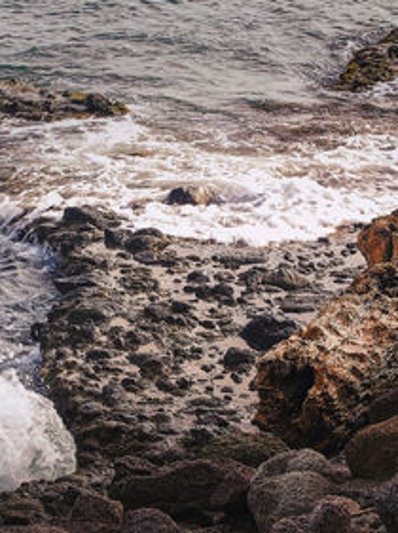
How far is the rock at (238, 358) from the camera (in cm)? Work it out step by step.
Endpoints: (222, 358), (255, 358)
Physical size: about 32.6 cm
Apparent size = 255 - 222 = 33 px
Focal length: about 730 px
Depth = focal length * physical size / apparent size = 730 * 32.6 / 33 = 721.2 cm
